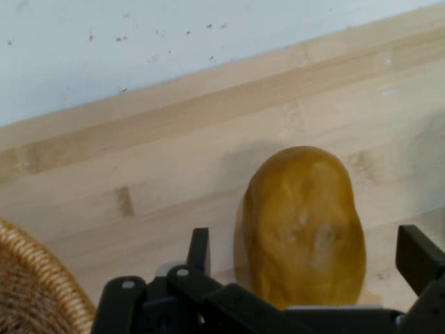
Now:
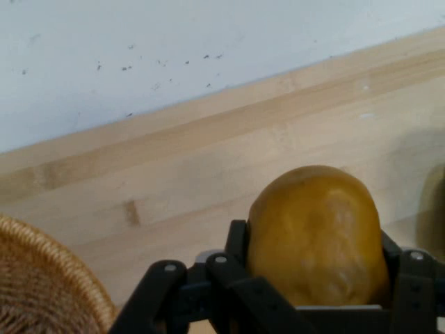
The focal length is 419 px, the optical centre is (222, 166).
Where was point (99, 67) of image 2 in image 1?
[91, 37]
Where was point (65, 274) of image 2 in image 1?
[41, 279]
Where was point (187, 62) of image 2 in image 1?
[188, 33]
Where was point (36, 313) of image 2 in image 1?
[17, 315]
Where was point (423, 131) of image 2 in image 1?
out of view
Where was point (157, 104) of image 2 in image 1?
[154, 78]
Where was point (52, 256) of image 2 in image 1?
[26, 257]
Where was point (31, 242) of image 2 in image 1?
[2, 240]
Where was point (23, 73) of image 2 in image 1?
[9, 43]
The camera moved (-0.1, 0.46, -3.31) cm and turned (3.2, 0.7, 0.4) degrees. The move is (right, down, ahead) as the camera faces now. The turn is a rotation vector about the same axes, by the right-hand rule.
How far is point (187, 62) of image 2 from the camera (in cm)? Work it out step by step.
In image 1: (188, 33)
Lens distortion: small
Without the rotation = (188, 33) rotated by (-3.2, -0.7, -0.4) degrees = (183, 58)
Disparity in x = 183 - 187 = -4 px, too small to triangulate
Estimated depth ~ 38.5 cm
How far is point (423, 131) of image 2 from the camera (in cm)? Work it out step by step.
In image 1: out of view, so can't triangulate
Estimated depth ~ 31.5 cm
